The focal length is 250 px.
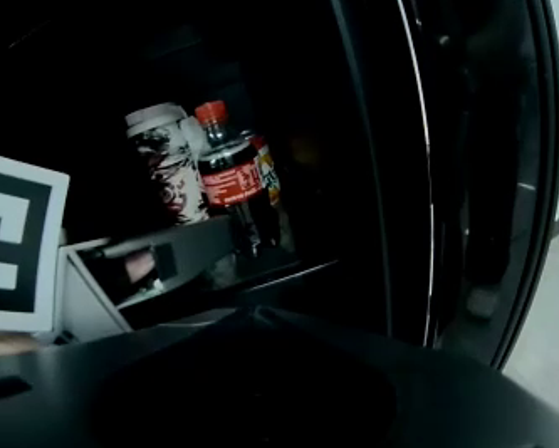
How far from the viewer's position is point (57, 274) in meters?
0.078

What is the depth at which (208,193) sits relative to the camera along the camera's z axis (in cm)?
23.2

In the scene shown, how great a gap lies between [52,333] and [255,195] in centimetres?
18.6

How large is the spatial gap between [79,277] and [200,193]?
273 millimetres

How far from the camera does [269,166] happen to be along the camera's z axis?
0.354 metres

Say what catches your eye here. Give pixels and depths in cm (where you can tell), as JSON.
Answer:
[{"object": "bottle", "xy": [227, 178], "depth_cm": 22.0}, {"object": "open fridge door", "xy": [445, 99]}]

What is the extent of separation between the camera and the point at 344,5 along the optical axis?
0.257 feet

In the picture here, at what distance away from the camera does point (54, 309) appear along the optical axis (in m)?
0.074

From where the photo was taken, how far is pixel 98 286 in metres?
0.092

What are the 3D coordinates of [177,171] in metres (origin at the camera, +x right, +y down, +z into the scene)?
(-0.137, -0.068, 0.316)

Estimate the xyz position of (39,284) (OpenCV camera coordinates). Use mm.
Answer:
(-87, 25, 71)

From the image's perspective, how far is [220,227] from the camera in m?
0.167

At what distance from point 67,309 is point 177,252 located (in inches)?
2.47

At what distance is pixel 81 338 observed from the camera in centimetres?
8.2
